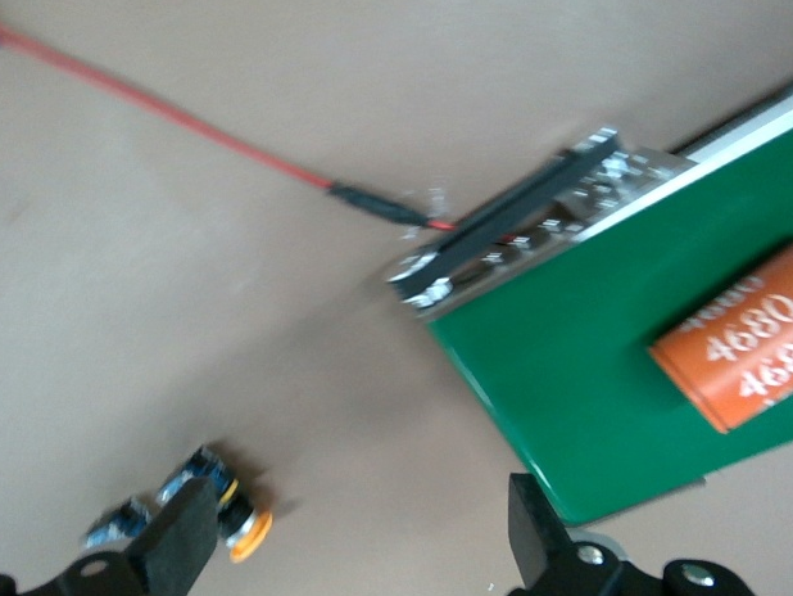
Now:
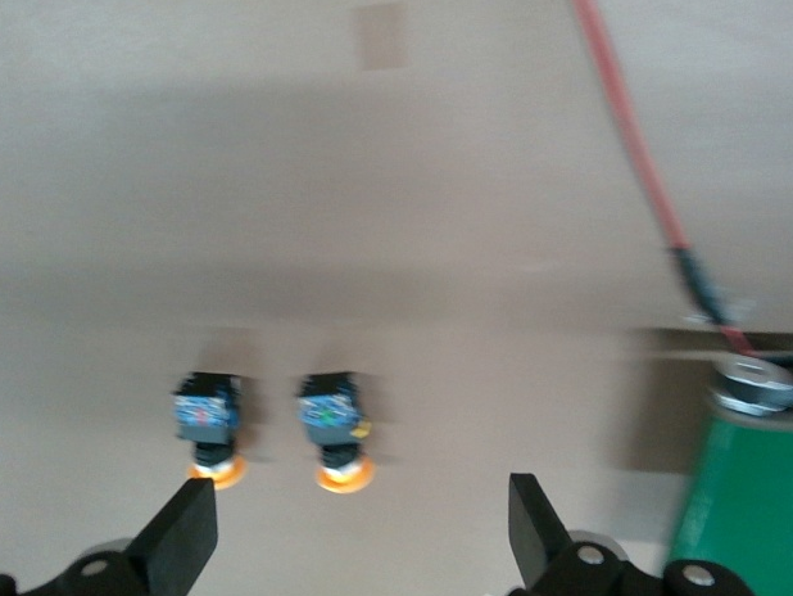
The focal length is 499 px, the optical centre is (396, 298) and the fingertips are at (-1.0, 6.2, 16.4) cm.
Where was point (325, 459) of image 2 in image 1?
[219, 532]
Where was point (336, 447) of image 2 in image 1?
[224, 516]
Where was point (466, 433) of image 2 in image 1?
[328, 447]
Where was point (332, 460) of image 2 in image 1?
[225, 529]
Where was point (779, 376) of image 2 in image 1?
[429, 253]
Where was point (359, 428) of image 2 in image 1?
[227, 491]
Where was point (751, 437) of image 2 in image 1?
[450, 324]
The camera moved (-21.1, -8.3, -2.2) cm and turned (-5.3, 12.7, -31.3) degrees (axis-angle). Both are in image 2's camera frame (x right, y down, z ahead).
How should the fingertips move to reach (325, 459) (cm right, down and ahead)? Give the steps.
In image 1: (219, 532)
Lens distortion: small
With the camera's turn undone = (219, 532) rotated by (5.3, -12.7, 31.3) degrees = (-5, 339)
Parallax in x = -5 - 325 = -330 px
Pixels from centre = -5 - 396 = -401 px
Depth = (focal length * move right - pixels from centre * move ahead) / parallax = (499 * (-21.1) - (-401) * (-2.2)) / (-330) = (-10528.9 - 882.2) / (-330) = -11411.1 / (-330) = 34.6 cm
Right of the camera = (x - centre x) * depth / focal length = (325 - 396) * 34.6 / 499 = -4.9 cm
Down from the camera = (y - centre y) * depth / focal length = (459 - 298) * 34.6 / 499 = 11.2 cm
From the fingertips = (right, down, depth) - fingertips = (-4.9, 11.2, 34.6) - (-1.0, 6.2, 16.4) = (-3.9, 5.0, 18.2) cm
Between the fingers? no
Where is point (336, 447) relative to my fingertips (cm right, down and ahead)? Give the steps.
In image 1: (224, 516)
Lens distortion: small
With the camera's turn undone = (224, 516) rotated by (5.3, -12.7, 31.3) degrees = (10, 327)
Parallax in x = 10 - 336 = -326 px
Pixels from centre = 10 - 396 = -386 px
Depth = (focal length * move right - pixels from centre * move ahead) / parallax = (499 * (-21.1) - (-386) * (-2.2)) / (-326) = (-10528.9 - 849.2) / (-326) = -11378.1 / (-326) = 34.9 cm
Right of the camera = (x - centre x) * depth / focal length = (336 - 396) * 34.9 / 499 = -4.2 cm
Down from the camera = (y - centre y) * depth / focal length = (447 - 298) * 34.9 / 499 = 10.4 cm
From the fingertips = (right, down, depth) - fingertips = (-4.2, 10.4, 34.9) - (-1.0, 6.2, 16.4) = (-3.2, 4.2, 18.5) cm
Between the fingers? no
